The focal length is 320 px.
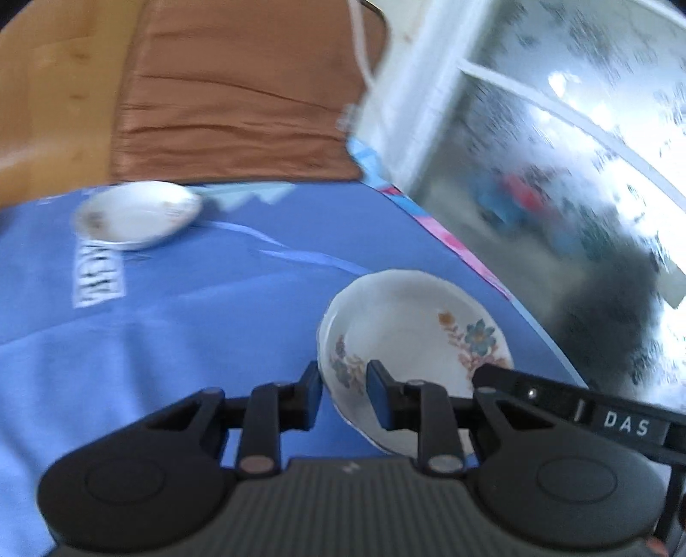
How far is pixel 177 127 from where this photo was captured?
324 millimetres

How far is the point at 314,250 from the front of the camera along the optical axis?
27.8cm

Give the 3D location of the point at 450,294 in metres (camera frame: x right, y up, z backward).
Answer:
(0.056, -0.001, -0.175)

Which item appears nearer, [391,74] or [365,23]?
[365,23]

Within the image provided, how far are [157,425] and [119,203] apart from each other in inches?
10.66

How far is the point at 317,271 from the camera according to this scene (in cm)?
25.6

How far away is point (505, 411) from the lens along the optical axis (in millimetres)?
83

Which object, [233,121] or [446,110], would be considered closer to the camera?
[233,121]

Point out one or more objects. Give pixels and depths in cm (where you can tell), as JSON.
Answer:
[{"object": "blue tablecloth", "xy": [193, 343], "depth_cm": 17.4}, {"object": "brown cushion", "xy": [232, 112], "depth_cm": 35.6}, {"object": "frosted glass door", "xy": [579, 150]}]

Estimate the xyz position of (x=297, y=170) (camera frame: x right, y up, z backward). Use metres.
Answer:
(-0.074, 0.168, -0.409)

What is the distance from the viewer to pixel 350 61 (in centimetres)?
39.1

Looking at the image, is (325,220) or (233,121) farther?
(233,121)

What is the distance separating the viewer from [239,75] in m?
0.323

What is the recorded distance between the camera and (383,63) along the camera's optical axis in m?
0.440

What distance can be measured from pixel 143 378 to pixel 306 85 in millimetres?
427

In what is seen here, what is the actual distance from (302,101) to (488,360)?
42.9 cm

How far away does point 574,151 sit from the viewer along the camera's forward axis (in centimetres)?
33.2

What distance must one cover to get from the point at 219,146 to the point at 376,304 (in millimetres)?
342
